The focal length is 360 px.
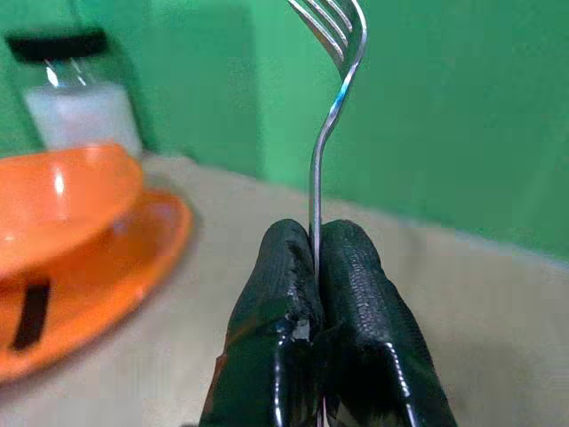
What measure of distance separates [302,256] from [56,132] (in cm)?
41.1

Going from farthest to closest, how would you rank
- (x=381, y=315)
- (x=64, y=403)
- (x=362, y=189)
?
(x=362, y=189)
(x=64, y=403)
(x=381, y=315)

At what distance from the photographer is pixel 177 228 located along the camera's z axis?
0.309 meters

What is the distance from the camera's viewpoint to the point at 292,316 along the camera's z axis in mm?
60

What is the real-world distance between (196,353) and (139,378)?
35 millimetres

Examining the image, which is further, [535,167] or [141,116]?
[141,116]

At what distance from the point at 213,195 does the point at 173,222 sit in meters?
0.077

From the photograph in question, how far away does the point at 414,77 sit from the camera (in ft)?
0.830

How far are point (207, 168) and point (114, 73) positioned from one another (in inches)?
5.77

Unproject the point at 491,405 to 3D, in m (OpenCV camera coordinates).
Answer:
(0.111, 0.105, 0.193)

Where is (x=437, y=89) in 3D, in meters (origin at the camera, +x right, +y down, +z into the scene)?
(0.106, -0.083, 0.249)

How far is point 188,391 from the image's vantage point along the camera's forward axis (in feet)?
0.664

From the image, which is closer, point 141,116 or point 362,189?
point 362,189

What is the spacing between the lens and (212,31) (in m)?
0.336

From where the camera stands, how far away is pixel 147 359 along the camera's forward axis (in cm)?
21.9

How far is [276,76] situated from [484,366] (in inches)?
10.58

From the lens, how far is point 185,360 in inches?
8.60

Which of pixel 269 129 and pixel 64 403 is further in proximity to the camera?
pixel 269 129

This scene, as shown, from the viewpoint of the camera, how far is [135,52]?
1.321ft

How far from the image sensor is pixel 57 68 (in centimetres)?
35.5

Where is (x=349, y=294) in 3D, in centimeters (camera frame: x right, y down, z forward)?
(1.2, 1.6, 6.6)

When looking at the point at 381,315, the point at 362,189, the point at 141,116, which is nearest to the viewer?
the point at 381,315

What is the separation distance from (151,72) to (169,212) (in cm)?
17.3
